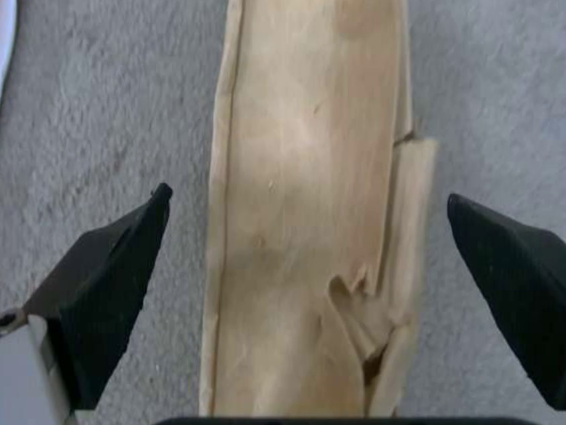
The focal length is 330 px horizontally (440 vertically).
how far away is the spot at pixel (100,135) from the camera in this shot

Approx. 155 millimetres

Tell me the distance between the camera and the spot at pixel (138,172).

Approx. 155 millimetres

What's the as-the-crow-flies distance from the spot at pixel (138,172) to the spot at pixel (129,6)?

Approx. 63 millimetres

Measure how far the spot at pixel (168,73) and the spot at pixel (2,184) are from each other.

Approx. 84 millimetres

